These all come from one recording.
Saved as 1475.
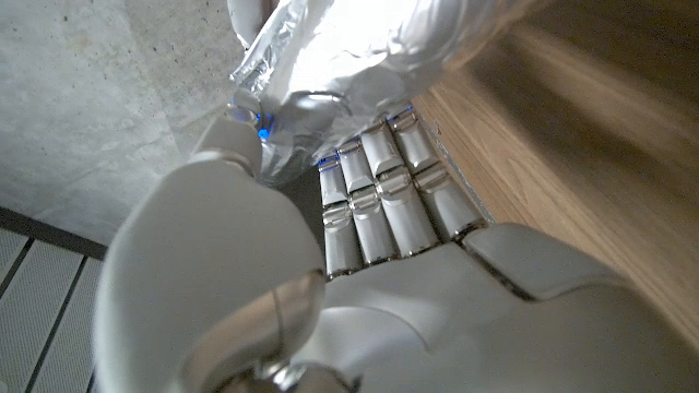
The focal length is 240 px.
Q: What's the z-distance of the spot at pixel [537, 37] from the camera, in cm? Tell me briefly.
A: About 14.7 cm from the camera.
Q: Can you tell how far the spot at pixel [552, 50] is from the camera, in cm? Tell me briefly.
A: 14.1 cm or so.
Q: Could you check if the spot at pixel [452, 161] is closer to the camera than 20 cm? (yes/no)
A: no
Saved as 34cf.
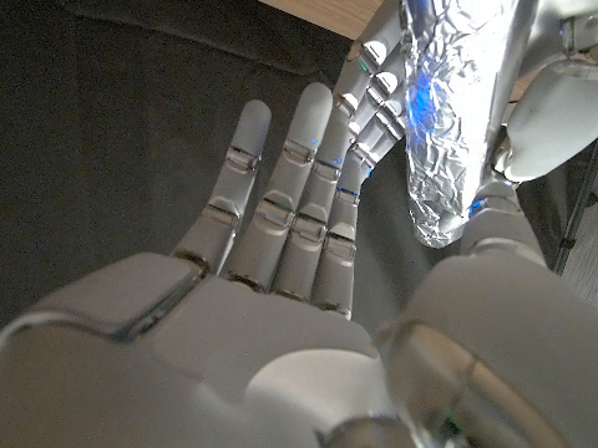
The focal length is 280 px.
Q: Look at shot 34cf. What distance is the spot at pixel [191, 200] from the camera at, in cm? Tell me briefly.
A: I'd say 53.7 cm.
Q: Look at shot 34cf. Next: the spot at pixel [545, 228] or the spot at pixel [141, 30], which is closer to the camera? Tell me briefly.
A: the spot at pixel [141, 30]
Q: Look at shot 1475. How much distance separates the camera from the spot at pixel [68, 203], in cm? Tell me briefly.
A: I'd say 104.8 cm.
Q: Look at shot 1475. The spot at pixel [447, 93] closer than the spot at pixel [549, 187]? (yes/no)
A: no
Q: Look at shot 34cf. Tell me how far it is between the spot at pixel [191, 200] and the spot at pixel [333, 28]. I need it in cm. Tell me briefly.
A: Looks like 39.3 cm.
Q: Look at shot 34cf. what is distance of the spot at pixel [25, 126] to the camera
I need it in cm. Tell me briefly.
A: It's 46.6 cm away.
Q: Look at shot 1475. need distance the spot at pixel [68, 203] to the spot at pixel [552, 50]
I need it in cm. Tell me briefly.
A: That's roughly 159.5 cm.
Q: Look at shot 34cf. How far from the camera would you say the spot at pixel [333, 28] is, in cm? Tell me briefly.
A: It's 51.0 cm away.
